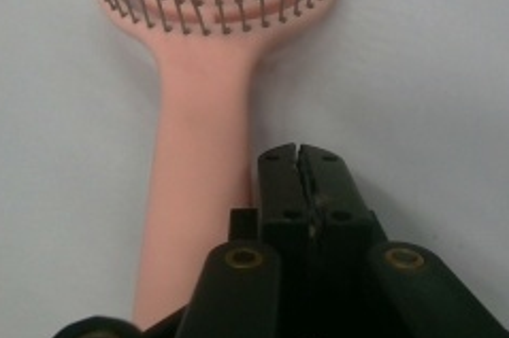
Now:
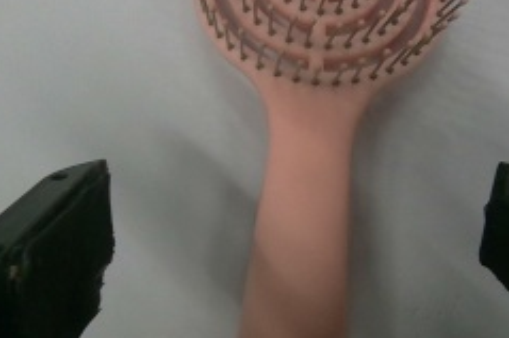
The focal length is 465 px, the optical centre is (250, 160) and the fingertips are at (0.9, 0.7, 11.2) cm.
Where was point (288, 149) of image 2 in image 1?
[180, 93]
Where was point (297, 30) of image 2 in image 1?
out of view
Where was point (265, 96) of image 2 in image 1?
[155, 50]
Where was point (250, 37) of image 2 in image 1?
[141, 4]
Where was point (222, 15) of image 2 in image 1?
out of view
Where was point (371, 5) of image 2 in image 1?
out of view
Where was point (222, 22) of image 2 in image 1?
out of view
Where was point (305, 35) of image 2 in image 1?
out of view
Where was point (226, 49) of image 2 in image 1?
[119, 18]
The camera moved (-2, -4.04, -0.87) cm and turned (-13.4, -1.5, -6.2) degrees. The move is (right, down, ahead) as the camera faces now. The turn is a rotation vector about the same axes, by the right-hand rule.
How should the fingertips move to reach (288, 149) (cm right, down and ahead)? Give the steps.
Same point in image 1: (180, 93)
Lens distortion: small
With the camera's turn undone = (180, 93) rotated by (13.4, 1.5, 6.2) degrees = (202, -31)
Shift in y = -31 − 149 = -180 px
Pixels from centre = -31 − 160 = -191 px
Depth = (focal length × move down − pixels from centre × move ahead) / shift = (465 × (-4.04) − (-191) × (-0.87)) / (-180) = (-1878.6 − 166.17) / (-180) = -2044.77 / (-180) = 11.4 cm
Right of the camera = (x − centre x) × depth / focal length = (288 − 250) × 11.4 / 465 = 0.9 cm
Down from the camera = (y − centre y) × depth / focal length = (149 − 160) × 11.4 / 465 = -0.3 cm
Offset = (right, down, depth) − fingertips = (0.9, -0.3, 11.4) − (0.9, 0.7, 11.2) = (0.0, -1.0, 0.2) cm
Between the fingers? yes
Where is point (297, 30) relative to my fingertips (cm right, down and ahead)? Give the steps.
Same point in image 1: out of view, so can't triangulate
Estimated depth ≈ 12.2 cm
Right of the camera = (x − centre x) × depth / focal length = (297 − 250) × 12.2 / 465 = 1.2 cm
Down from the camera = (y − centre y) × depth / focal length = (30 − 160) × 12.2 / 465 = -3.4 cm
Offset = (right, down, depth) − fingertips = (1.2, -3.4, 12.2) − (0.9, 0.7, 11.2) = (0.3, -4.1, 1.0) cm
Between the fingers? no
